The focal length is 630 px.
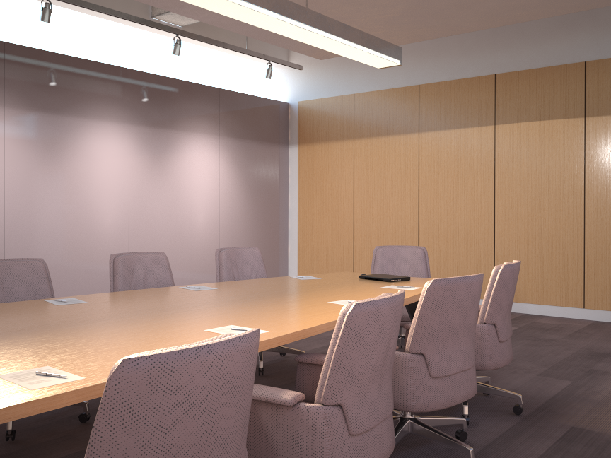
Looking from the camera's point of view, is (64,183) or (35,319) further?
(64,183)

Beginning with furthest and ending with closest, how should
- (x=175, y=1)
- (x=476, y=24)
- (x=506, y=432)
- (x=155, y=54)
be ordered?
(x=155, y=54) → (x=476, y=24) → (x=175, y=1) → (x=506, y=432)

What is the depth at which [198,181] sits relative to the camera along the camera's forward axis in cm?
867

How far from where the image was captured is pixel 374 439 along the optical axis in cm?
229

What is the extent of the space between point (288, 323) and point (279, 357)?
2684 mm

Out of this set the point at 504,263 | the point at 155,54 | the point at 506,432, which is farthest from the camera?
the point at 155,54

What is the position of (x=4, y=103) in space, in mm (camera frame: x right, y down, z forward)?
(-3155, -1316, 6517)

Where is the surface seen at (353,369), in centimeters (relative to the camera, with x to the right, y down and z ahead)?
(17, 48, 218)

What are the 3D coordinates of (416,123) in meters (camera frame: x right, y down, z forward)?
(1.55, -1.48, 8.74)

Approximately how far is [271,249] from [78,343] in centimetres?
753

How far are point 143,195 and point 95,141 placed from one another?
3.06ft

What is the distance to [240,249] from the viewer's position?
17.7ft

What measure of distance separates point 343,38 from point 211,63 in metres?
5.44

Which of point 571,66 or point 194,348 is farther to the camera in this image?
point 571,66

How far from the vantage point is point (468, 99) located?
827 cm

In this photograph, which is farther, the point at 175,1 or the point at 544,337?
the point at 544,337

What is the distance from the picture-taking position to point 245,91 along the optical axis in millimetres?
9836

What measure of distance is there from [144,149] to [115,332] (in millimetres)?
5656

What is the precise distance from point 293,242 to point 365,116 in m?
2.34

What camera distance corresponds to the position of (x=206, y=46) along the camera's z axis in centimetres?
910

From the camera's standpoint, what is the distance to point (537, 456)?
3270mm

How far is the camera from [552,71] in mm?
7599

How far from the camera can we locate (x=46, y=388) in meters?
1.79
